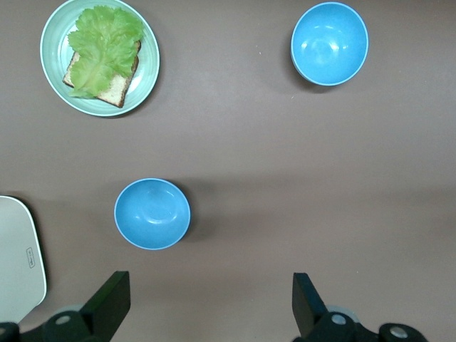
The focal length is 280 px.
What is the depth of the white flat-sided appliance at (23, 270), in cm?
49.2
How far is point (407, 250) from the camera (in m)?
0.596
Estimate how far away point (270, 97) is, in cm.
52.4
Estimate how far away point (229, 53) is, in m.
0.507
